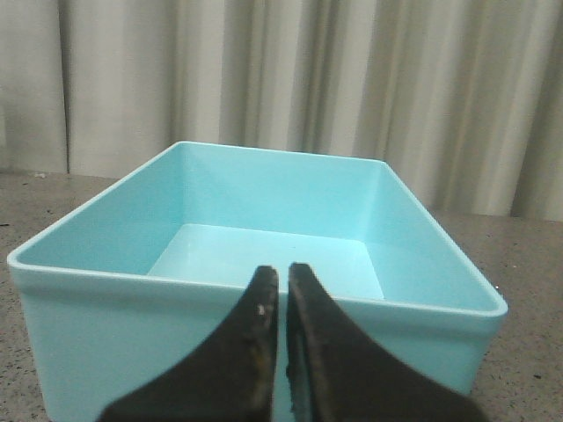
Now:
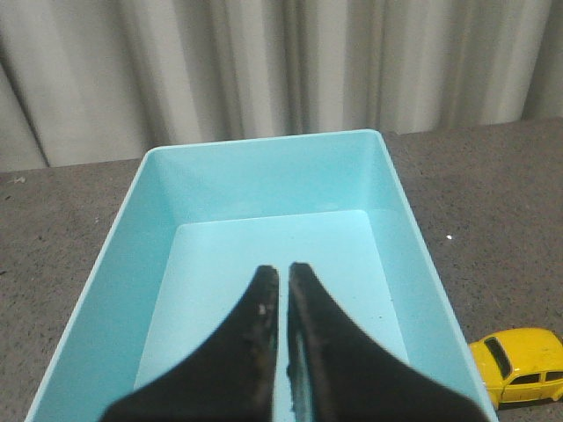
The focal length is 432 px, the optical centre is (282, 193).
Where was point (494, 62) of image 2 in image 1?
[487, 160]
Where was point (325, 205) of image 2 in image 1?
[326, 230]
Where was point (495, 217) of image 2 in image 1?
[486, 272]
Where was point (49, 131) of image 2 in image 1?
[83, 139]
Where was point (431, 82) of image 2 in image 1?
[431, 164]
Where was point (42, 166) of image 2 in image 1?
[63, 172]
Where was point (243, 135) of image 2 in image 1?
hidden
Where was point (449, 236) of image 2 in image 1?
hidden
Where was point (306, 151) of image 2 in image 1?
[319, 170]
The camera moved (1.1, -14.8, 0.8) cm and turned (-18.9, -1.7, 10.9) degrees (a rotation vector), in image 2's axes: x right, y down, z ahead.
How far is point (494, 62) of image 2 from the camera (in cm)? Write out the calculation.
Same point in image 1: (487, 160)
Lens distortion: small
With the camera's turn undone = (487, 160) rotated by (18.9, 1.7, -10.9) degrees = (499, -40)
Shift in y = -40 − 62 = -102 px
Pixels from centre = -40 − 193 = -233 px
Depth = (focal length × move down − pixels from centre × move ahead) / shift = (432 × (-14.8) − (-233) × 0.8) / (-102) = (-6393.6 − (-186.4)) / (-102) = -6207.2 / (-102) = 60.9 cm
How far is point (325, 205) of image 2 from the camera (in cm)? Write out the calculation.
Same point in image 1: (326, 230)
Lens distortion: small
With the camera's turn undone = (326, 230) rotated by (18.9, 1.7, -10.9) degrees = (333, 75)
Shift in y = 75 − 205 = -130 px
Pixels from centre = 75 − 193 = -118 px
Depth = (focal length × move down − pixels from centre × move ahead) / shift = (432 × (-14.8) − (-118) × 0.8) / (-130) = (-6393.6 − (-94.4)) / (-130) = -6299.2 / (-130) = 48.5 cm
